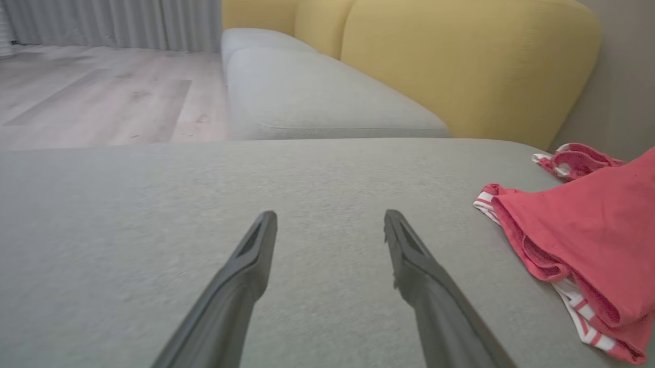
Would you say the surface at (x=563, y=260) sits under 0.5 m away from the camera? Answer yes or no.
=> yes
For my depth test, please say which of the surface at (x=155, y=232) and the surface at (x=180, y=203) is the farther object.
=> Of the surface at (x=155, y=232) and the surface at (x=180, y=203), the one farther from the camera is the surface at (x=180, y=203).
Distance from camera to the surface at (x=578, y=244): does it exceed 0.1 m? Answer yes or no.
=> yes
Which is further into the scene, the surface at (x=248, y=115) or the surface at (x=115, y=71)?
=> Of the surface at (x=248, y=115) and the surface at (x=115, y=71), the one farther from the camera is the surface at (x=115, y=71).
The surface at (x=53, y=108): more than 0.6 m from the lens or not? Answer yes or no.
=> yes
